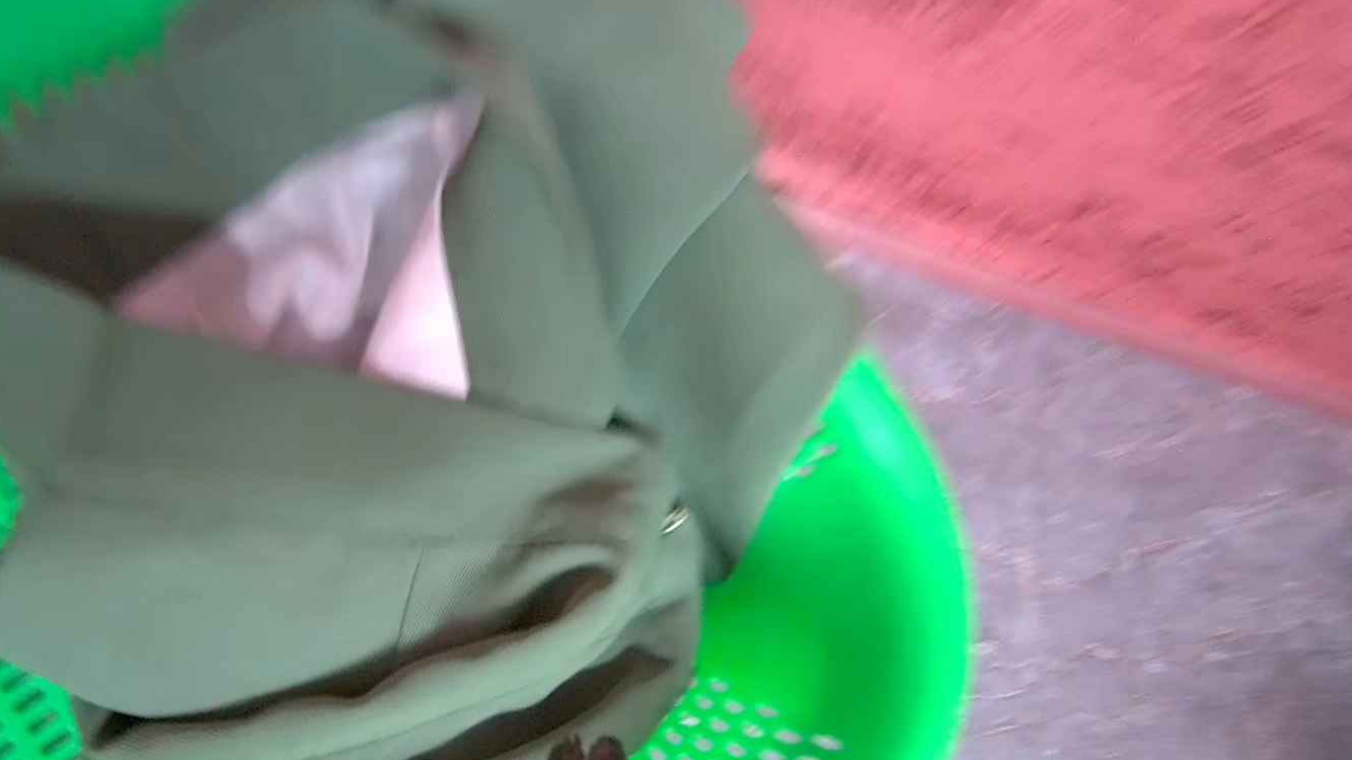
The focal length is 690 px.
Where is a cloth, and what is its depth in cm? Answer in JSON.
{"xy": [340, 585], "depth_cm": 17.0}
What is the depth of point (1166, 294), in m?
0.380
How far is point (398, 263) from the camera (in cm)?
18.1
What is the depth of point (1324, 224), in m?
0.305
